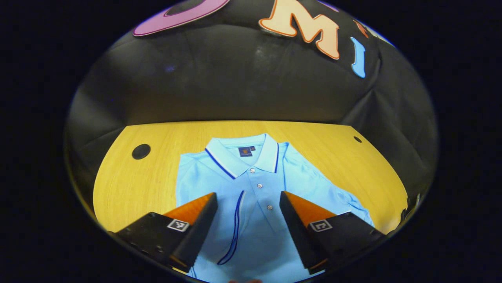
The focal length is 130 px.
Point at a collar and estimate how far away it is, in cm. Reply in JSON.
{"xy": [234, 166], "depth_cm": 20.4}
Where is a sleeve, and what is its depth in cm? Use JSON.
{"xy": [307, 184], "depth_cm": 19.9}
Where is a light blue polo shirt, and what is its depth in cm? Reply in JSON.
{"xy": [250, 167], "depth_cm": 20.9}
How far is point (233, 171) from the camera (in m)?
0.198
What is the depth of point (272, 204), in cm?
16.5
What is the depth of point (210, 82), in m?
0.248
